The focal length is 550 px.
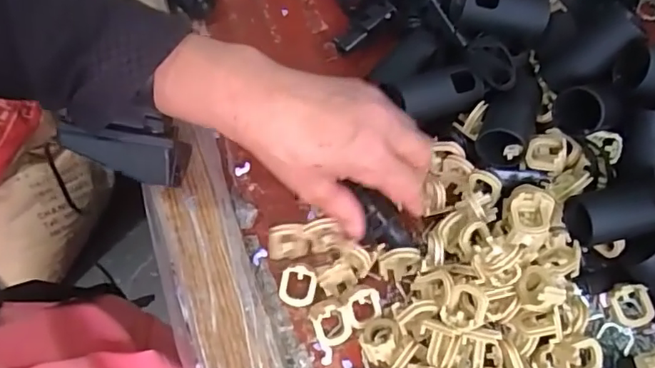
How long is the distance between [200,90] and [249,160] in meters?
0.098

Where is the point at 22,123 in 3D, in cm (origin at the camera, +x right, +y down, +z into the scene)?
(-44.4, -8.9, 79.3)

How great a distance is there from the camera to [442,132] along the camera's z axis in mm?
370

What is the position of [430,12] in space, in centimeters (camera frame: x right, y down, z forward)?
(7.3, -12.1, 38.4)

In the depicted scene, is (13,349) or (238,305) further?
(13,349)

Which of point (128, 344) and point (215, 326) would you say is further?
point (128, 344)

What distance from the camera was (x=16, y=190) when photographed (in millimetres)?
865

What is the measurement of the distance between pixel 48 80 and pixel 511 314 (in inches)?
10.91

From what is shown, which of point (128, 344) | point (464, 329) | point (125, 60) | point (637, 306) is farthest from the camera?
point (128, 344)

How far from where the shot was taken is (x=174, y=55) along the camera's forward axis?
0.897ft

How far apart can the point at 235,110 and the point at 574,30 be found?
0.235 meters

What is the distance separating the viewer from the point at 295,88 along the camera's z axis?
289 mm

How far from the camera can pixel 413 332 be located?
1.054 feet

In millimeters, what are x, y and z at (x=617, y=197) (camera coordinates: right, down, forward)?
(167, 8, 314)

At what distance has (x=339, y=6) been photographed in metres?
0.431

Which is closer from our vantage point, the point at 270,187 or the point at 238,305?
the point at 238,305

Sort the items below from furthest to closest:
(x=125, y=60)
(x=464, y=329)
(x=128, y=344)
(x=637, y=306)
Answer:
(x=128, y=344)
(x=637, y=306)
(x=464, y=329)
(x=125, y=60)

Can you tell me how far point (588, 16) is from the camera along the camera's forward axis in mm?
357

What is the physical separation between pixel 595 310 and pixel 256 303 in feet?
0.684

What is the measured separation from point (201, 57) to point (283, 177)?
7.7cm

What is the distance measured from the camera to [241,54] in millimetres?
295

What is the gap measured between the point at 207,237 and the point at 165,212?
0.103 ft

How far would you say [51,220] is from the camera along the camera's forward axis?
0.900 metres
